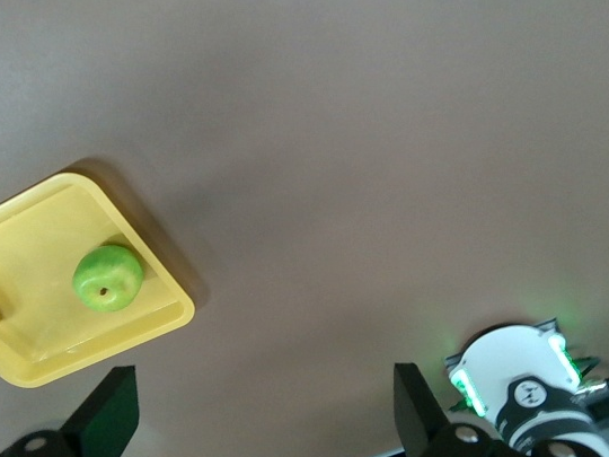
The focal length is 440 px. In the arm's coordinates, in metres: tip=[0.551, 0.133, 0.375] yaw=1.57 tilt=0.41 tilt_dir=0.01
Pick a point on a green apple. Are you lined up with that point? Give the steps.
Green apple: pixel (107, 279)
Spot straight below the gripper: (278, 100)
Error right in the picture ≈ -0.208 m
Error up in the picture ≈ -0.190 m
Picture right, in the arm's axes = (cos(yaw), sin(yaw)) = (cos(1.57), sin(1.57)) = (0.001, 1.000)
Picture up, in the arm's axes = (-sin(yaw), cos(yaw)) = (-1.000, 0.001)
Move = error right × picture right + error up × picture up = -0.208 × (0.001, 1.000) + (-0.190) × (-1.000, 0.001) = (0.190, -0.208) m
New position = tip + move = (0.551, 0.133) + (0.190, -0.208) = (0.741, -0.075) m
Distance to move = √(0.190² + (-0.208)²) = 0.282 m
Lined up (within 0.02 m)? 0.282 ≥ 0.02, so no
